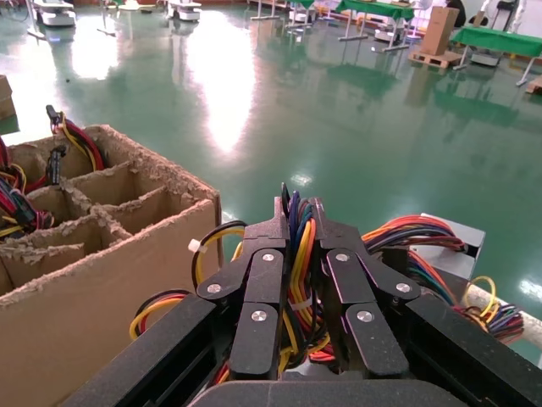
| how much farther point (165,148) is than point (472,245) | 2.35 metres. |
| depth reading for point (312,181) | 2.59 metres. |
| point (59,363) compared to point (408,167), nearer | Point (59,363). |
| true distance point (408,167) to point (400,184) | 0.32 metres. |
